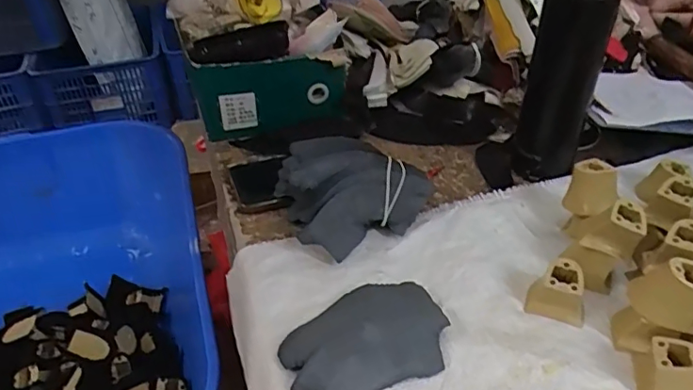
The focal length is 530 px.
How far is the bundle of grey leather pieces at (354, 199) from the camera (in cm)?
49.9
